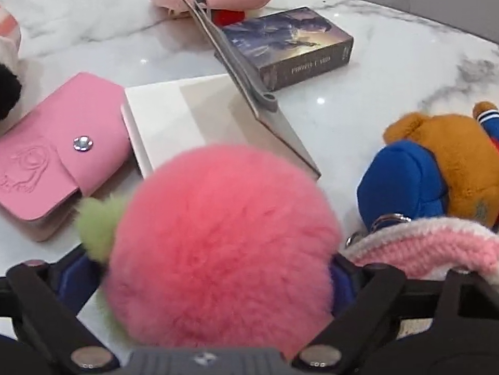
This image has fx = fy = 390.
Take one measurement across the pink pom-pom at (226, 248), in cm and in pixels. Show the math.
Actual size ≈ 6.2 cm
Edge pixels: (115, 236), (330, 260)
Apparent size = √((330 - 115)² + (260 - 236)²) = 216 px
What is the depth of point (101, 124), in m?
0.208
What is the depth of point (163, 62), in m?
0.285
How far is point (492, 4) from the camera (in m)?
1.042
